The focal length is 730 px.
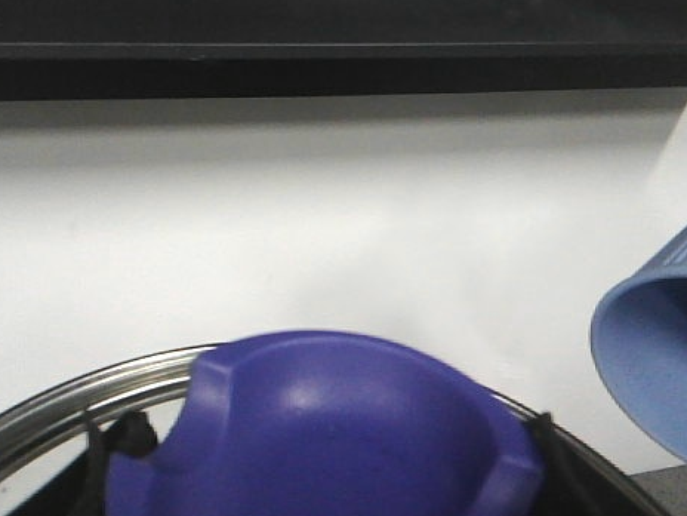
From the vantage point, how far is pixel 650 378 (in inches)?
9.25

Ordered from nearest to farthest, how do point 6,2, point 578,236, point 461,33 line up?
point 6,2, point 461,33, point 578,236

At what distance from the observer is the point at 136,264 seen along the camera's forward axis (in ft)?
1.257

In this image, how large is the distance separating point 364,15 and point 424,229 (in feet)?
0.472

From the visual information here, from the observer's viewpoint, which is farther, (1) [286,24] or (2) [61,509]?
(1) [286,24]

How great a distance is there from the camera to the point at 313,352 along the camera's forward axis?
119 millimetres

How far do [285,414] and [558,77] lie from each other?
289mm

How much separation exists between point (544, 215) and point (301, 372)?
1.187 feet

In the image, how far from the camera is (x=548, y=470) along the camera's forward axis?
10.5 cm

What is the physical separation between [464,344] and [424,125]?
14.7 cm

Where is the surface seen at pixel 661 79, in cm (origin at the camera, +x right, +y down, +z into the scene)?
(15.9, -9.0, 37.2)

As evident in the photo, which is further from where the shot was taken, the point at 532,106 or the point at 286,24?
the point at 532,106

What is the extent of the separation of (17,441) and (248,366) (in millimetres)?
72

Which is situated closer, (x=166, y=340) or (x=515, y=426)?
(x=515, y=426)

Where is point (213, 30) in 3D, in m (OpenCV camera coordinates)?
(-0.054, -0.095, 0.306)

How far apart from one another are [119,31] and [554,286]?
12.15 inches

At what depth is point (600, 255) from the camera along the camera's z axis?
0.475 meters

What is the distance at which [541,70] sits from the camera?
348 mm

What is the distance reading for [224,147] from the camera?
0.377m

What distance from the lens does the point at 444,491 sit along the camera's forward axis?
0.109 meters

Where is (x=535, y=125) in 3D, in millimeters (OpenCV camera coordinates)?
(112, -77, 429)

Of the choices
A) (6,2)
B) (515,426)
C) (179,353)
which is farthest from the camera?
(6,2)

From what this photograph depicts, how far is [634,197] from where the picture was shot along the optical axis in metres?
0.468
